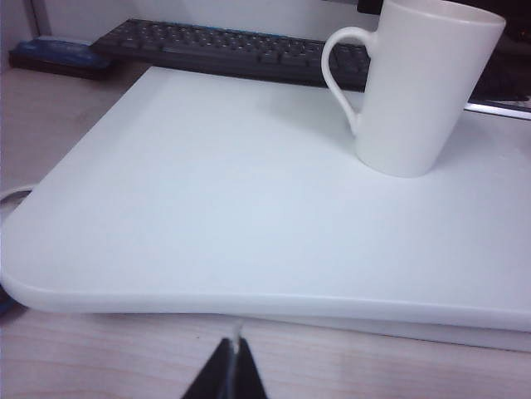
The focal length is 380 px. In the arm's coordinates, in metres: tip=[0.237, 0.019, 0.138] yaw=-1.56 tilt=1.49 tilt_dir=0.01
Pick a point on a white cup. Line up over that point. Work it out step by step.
White cup: pixel (423, 87)
Spot straight below the gripper: below the image
Gap right in the image ~ 0.111 m
Gap up in the image ~ 0.211 m
Image right, in the arm's axes = (cos(yaw), sin(yaw)) = (cos(-1.56), sin(-1.56)) = (0.011, -1.000)
Image up, in the arm's axes = (-sin(yaw), cos(yaw)) = (1.000, 0.011)
Move = gap right * image right + gap up * image up = 0.111 * (0.011, -1.000) + 0.211 * (1.000, 0.011) = (0.212, -0.109) m
Target = tip + move = (0.237, 0.019) + (0.212, -0.109) = (0.449, -0.090) m
Length of the move = sqrt(0.212**2 + (-0.109)**2) = 0.238 m
Lined up before the move (within 0.02 m)? 0.238 >= 0.02, so no
